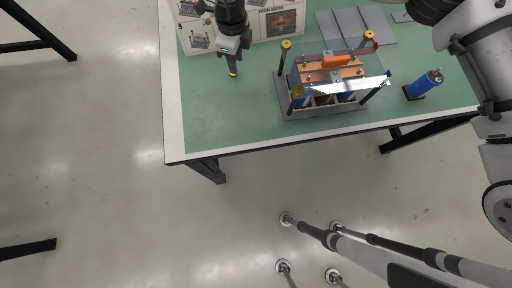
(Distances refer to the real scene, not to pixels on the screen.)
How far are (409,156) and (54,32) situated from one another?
315.6 cm

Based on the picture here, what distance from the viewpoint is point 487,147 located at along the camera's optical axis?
11.45 inches

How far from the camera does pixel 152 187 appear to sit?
1325 millimetres

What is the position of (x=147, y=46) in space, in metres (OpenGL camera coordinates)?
(-0.955, 0.858, -1.686)

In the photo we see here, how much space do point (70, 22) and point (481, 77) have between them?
2.691 m

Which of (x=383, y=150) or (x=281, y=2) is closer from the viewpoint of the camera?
(x=281, y=2)

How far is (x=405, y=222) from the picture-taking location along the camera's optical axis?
4.259ft

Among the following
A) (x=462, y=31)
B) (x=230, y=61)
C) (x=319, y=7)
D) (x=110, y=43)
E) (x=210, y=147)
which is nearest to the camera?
(x=462, y=31)

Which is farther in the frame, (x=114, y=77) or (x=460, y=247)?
(x=114, y=77)

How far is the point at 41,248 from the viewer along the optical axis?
3.677 feet

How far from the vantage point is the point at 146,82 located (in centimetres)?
157.5

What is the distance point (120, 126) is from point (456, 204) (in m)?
2.501

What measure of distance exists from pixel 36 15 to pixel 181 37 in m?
2.289

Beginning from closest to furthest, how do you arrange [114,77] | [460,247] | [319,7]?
[319,7] < [460,247] < [114,77]

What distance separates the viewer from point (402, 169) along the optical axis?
1.409 metres

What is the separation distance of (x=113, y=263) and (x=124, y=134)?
85.4 centimetres

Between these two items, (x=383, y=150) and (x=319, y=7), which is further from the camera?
(x=383, y=150)

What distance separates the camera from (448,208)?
133.3 centimetres

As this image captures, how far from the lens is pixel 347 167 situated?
1403 millimetres

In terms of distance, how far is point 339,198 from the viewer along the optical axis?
1335mm

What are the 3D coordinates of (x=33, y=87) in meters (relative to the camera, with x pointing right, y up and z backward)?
(-1.784, 0.453, -1.535)

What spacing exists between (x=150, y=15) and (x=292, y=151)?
5.971ft

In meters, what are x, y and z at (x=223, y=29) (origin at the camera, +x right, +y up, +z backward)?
(-0.070, 0.247, -0.412)
